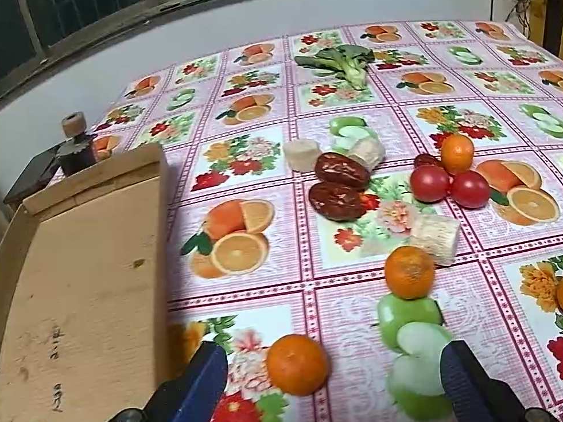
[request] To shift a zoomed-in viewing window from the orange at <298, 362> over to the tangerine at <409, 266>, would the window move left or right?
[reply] Right
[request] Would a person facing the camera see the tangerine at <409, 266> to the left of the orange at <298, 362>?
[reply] Yes
